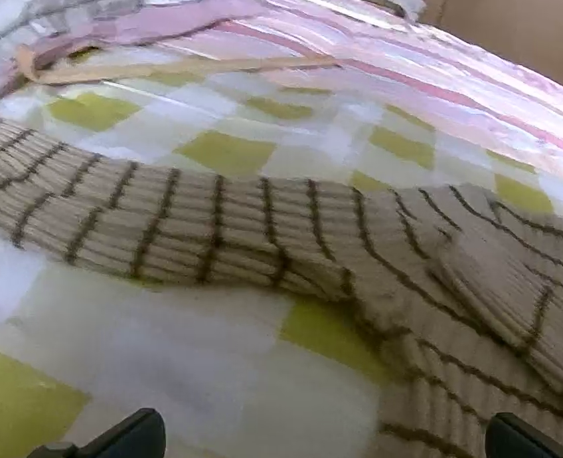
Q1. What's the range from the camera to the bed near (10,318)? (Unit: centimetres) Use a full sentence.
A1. The range from the camera to the bed near (10,318) is 18.4cm.

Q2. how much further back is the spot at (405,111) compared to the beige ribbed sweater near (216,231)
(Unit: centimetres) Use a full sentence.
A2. The distance from the camera to the spot at (405,111) exceeds that to the beige ribbed sweater near (216,231) by 27.1cm.

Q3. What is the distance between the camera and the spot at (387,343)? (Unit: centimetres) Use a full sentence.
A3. Seen from the camera, the spot at (387,343) lies at a depth of 20.4cm.

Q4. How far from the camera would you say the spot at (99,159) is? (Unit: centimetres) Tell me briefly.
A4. The spot at (99,159) sits 26.6cm from the camera.

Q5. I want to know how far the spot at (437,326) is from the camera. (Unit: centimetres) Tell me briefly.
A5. Measured from the camera, the spot at (437,326) is 21.0cm away.

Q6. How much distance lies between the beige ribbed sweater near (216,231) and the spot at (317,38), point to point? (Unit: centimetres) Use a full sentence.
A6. Between the beige ribbed sweater near (216,231) and the spot at (317,38), the distance is 58.2cm.

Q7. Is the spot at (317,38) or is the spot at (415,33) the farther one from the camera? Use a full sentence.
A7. Depth comparison of the spot at (317,38) and the spot at (415,33): the farther is the spot at (415,33).

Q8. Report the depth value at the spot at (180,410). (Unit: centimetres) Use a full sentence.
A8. In camera coordinates, the spot at (180,410) has a depth of 16.8cm.

